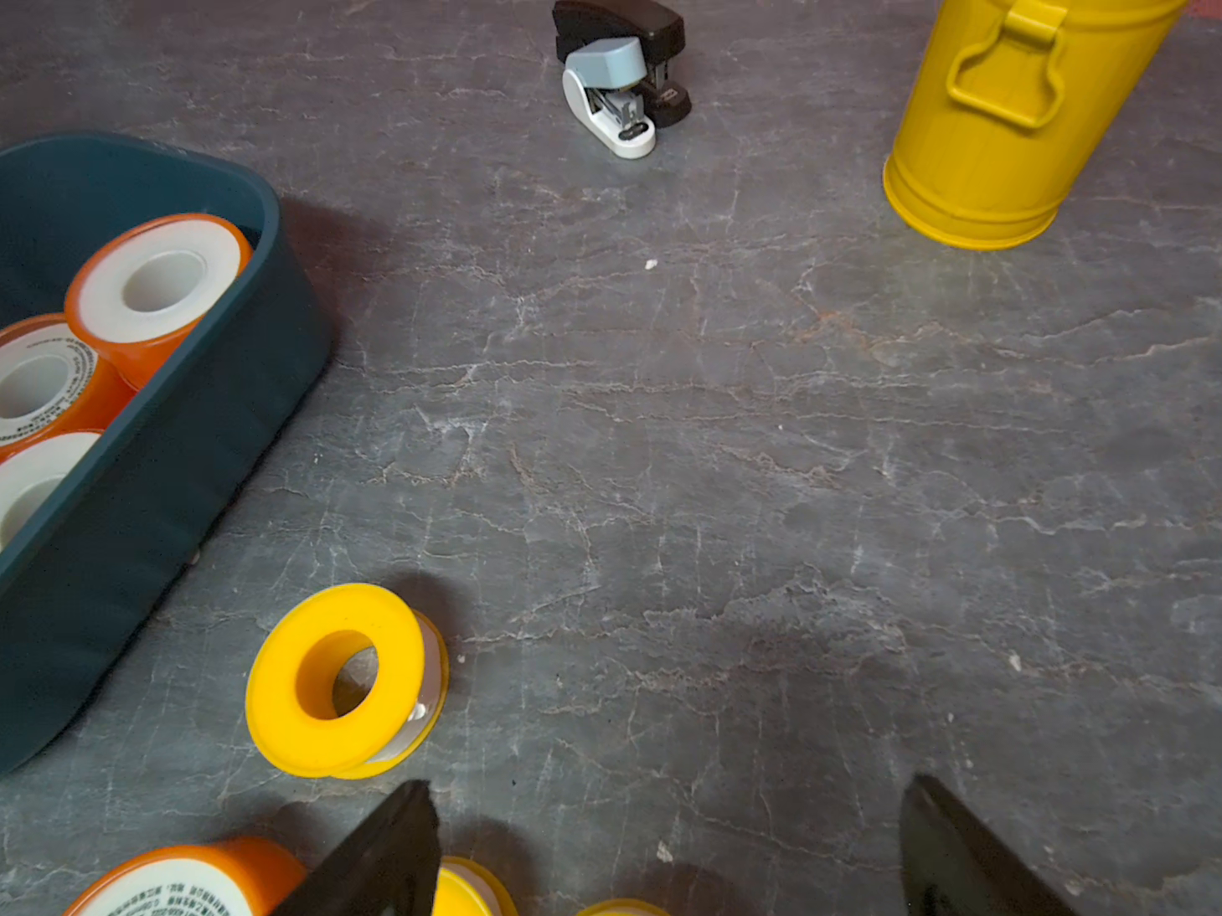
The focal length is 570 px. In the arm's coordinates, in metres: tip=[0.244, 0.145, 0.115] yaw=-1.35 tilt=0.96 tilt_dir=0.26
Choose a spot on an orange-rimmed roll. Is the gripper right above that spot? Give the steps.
Orange-rimmed roll: pixel (30, 385)
Where the gripper would land: (681, 818)
Offset right in the picture ≈ -0.284 m
Offset up in the picture ≈ 0.154 m
Picture right, in the arm's axes = (cos(yaw), sin(yaw)) = (cos(-1.35), sin(-1.35)) = (0.219, -0.976)
Picture up, in the arm's axes = (-sin(yaw), cos(yaw)) = (0.976, 0.219)
Move = offset right × picture right + offset up × picture up = -0.284 × (0.219, -0.976) + 0.154 × (0.976, 0.219) = (0.088, 0.311) m
Goal = tip + move = (0.244, 0.145) + (0.088, 0.311) = (0.332, 0.456) m
Length of the move = √(0.088² + 0.311²) = 0.323 m
Lined up (within 0.02 m)? 0.323 ≥ 0.02, so no
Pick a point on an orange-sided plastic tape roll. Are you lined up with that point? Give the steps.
Orange-sided plastic tape roll: pixel (153, 280)
Where the gripper would land: (681, 818)
Offset right in the picture ≈ -0.215 m
Offset up in the picture ≈ 0.182 m
Picture right, in the arm's axes = (cos(yaw), sin(yaw)) = (cos(-1.35), sin(-1.35)) = (0.219, -0.976)
Picture up, in the arm's axes = (-sin(yaw), cos(yaw)) = (0.976, 0.219)
Move = offset right × picture right + offset up × picture up = -0.215 × (0.219, -0.976) + 0.182 × (0.976, 0.219) = (0.131, 0.250) m
Goal = tip + move = (0.244, 0.145) + (0.131, 0.250) = (0.375, 0.395) m
Length of the move = √(0.131² + 0.250²) = 0.282 m
Lined up (within 0.02 m)? 0.282 ≥ 0.02, so no
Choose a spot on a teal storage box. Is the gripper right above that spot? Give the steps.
Teal storage box: pixel (92, 567)
Where the gripper would land: (681, 818)
Offset right in the picture ≈ -0.191 m
Offset up in the picture ≈ 0.066 m
Picture right, in the arm's axes = (cos(yaw), sin(yaw)) = (cos(-1.35), sin(-1.35)) = (0.219, -0.976)
Picture up, in the arm's axes = (-sin(yaw), cos(yaw)) = (0.976, 0.219)
Move = offset right × picture right + offset up × picture up = -0.191 × (0.219, -0.976) + 0.066 × (0.976, 0.219) = (0.023, 0.201) m
Goal = tip + move = (0.244, 0.145) + (0.023, 0.201) = (0.267, 0.346) m
Length of the move = √(0.023² + 0.201²) = 0.202 m
Lined up (within 0.02 m)? 0.202 ≥ 0.02, so no
